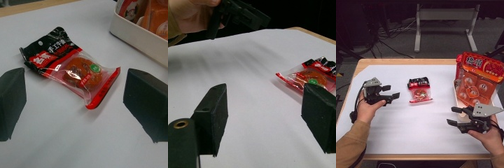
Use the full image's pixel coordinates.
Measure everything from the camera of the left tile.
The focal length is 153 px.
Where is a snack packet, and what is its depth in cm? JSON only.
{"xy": [71, 66], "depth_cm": 24.0}
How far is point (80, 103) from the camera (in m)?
0.22
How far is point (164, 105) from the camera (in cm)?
7.2
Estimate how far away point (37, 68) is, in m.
0.23
